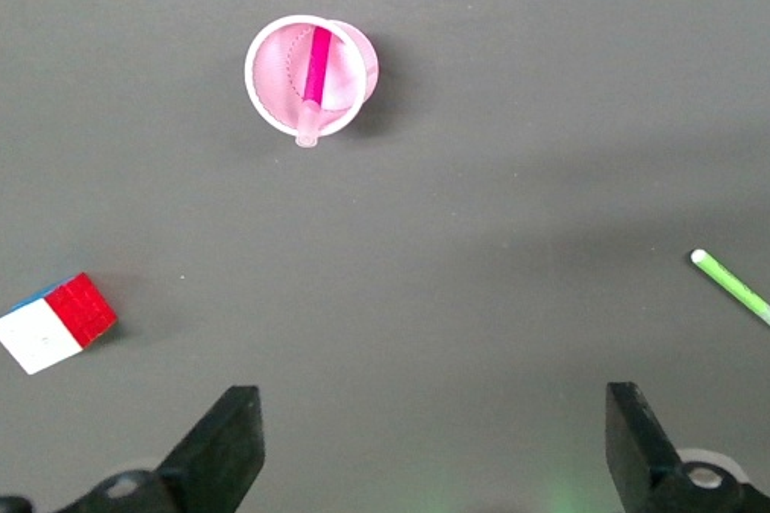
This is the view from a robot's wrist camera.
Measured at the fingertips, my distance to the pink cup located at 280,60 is 0.404 m.
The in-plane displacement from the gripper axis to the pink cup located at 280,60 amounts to 0.152 m left and 0.150 m up.
